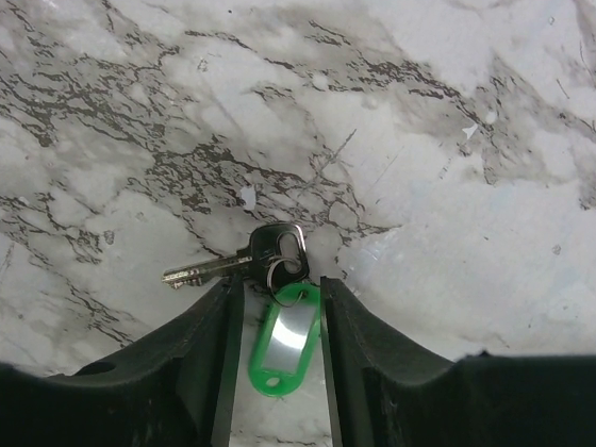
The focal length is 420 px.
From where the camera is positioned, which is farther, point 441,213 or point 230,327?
point 441,213

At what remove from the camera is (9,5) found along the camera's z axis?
0.13 meters

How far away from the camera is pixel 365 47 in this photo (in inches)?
5.69

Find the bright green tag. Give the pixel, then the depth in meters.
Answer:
(286, 343), 0.153 meters

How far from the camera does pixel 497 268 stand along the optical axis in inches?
6.72

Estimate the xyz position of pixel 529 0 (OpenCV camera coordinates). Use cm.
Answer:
(8.3, -8.0, 15.0)

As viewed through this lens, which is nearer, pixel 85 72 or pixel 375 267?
pixel 85 72

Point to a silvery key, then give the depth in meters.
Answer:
(215,265), 0.151 meters

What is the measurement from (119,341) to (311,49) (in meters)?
0.12

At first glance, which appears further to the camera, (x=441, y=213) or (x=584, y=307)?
(x=584, y=307)

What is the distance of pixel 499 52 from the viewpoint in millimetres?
152

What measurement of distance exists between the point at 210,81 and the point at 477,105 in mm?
97

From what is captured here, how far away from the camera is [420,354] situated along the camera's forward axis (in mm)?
79

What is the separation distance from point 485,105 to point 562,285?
0.09m

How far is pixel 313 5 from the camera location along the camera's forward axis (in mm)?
139

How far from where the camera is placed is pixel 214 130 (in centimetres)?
14.2

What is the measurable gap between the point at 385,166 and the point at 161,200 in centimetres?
8.1

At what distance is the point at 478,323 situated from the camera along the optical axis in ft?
0.57

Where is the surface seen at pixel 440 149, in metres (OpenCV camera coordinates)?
(0.053, -0.028, 0.156)
